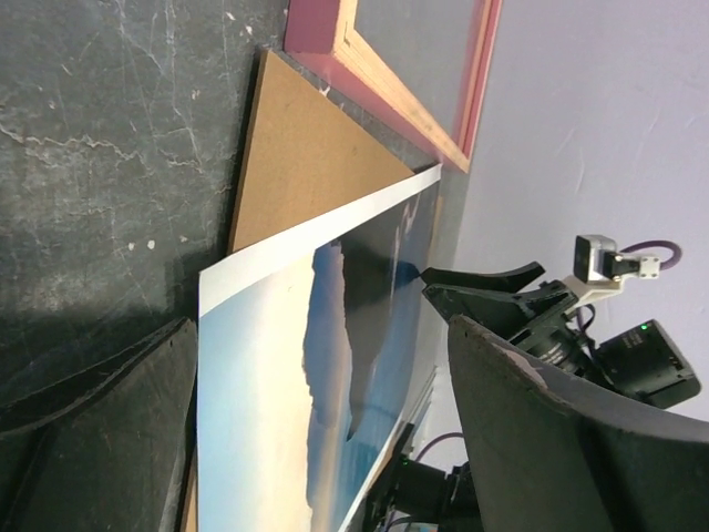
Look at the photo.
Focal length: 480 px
Query: I want to know how far the spot at pixel 109,129 is from the camera. (in centimetres)
Result: 10.9 centimetres
Query: Find the depth of the spot at pixel 400,71. (in centimetres)
Result: 31.4 centimetres
Query: The spot at pixel 380,408 and the spot at pixel 286,369: which one is nearer to the camera?
Result: the spot at pixel 286,369
